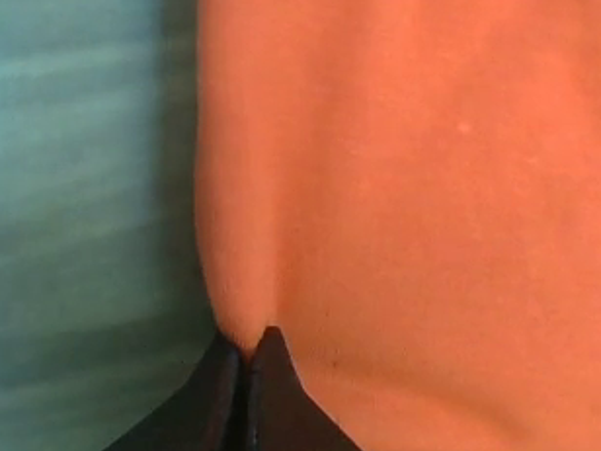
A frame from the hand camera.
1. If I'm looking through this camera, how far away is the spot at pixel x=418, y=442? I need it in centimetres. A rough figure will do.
around 17 cm
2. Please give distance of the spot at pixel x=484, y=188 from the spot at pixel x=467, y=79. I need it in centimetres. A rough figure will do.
around 2 cm
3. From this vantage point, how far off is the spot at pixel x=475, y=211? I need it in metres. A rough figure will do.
around 0.16 m
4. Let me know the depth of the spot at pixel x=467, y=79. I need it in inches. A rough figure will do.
around 6 in
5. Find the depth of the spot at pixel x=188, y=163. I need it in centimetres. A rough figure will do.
around 14 cm
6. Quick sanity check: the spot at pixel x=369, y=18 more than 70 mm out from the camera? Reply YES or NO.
YES
